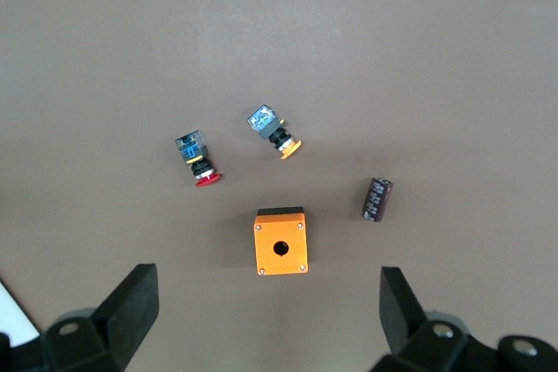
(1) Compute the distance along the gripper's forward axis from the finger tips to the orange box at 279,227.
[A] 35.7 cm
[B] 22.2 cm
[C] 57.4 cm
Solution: A
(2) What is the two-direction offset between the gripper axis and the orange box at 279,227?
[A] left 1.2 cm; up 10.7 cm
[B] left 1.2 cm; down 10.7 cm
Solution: B
